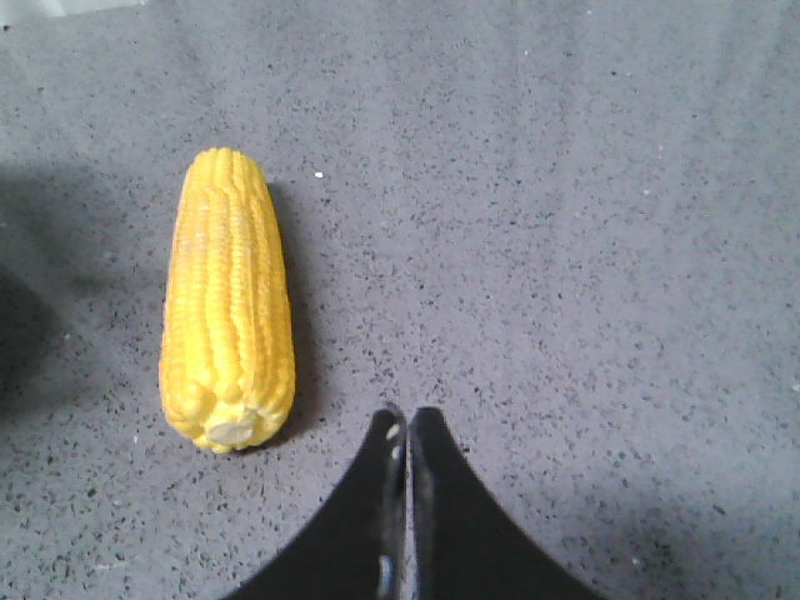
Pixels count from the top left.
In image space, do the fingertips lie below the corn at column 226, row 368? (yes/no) yes
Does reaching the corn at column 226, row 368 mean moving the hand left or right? left
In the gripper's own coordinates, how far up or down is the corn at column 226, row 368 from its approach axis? down: 1.3 inches
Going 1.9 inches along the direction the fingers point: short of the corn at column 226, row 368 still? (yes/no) yes
